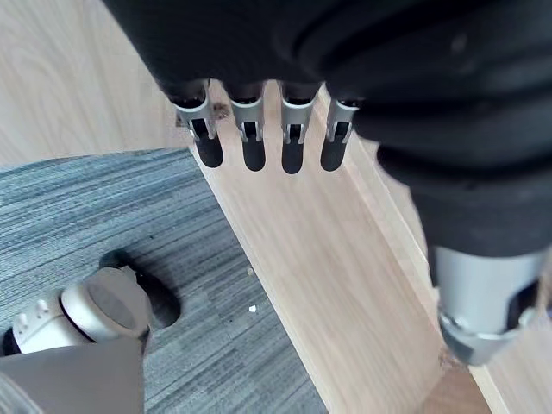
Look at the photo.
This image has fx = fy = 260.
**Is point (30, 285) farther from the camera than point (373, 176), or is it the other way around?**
point (30, 285)

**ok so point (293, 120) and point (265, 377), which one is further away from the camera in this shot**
point (265, 377)

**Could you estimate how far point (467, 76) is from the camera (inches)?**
1.6

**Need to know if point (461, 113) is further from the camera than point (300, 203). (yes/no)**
No

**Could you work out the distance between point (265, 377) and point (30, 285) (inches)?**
19.4

